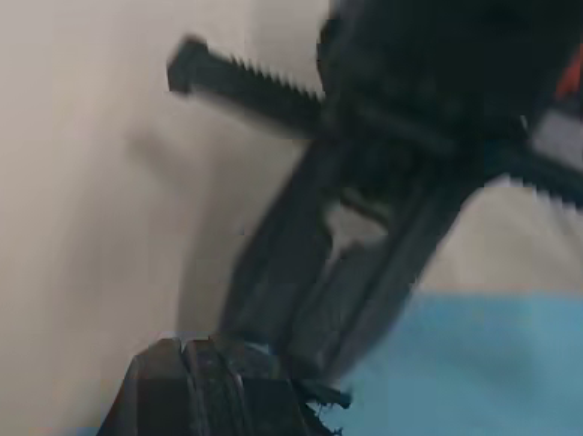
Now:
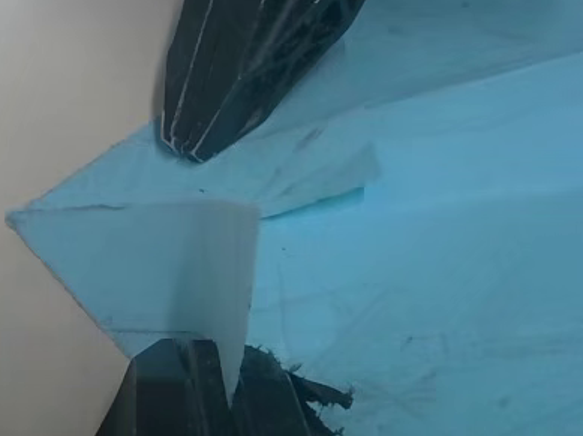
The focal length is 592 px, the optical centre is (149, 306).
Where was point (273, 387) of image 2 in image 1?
on the gripper
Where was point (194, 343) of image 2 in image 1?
on the gripper
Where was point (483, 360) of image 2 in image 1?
out of view
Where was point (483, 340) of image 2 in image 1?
out of view
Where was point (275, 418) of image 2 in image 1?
on the gripper
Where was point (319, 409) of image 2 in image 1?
on the gripper
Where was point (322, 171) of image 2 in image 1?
out of view
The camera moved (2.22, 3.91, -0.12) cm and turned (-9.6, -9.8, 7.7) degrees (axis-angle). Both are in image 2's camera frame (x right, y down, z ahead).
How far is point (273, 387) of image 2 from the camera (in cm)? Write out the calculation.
In image 1: it moves with the camera, so can't triangulate
Depth by eye ≈ 7.2 cm
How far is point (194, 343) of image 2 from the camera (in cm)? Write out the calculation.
In image 1: it moves with the camera, so can't triangulate
Depth by eye ≈ 8.0 cm
